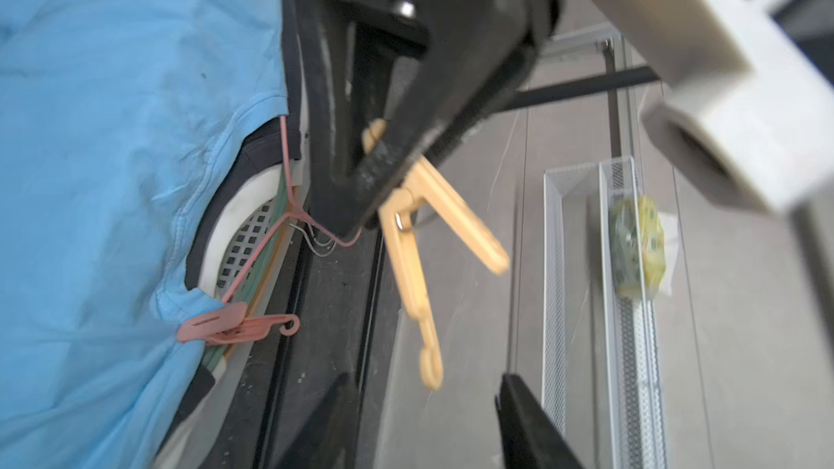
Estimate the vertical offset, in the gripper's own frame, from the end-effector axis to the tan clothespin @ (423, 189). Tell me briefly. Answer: The gripper should go 4.2 cm up.
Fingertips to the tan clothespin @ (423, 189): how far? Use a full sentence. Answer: From the fingertips, the distance to the tan clothespin @ (423, 189) comes to 5.2 cm.
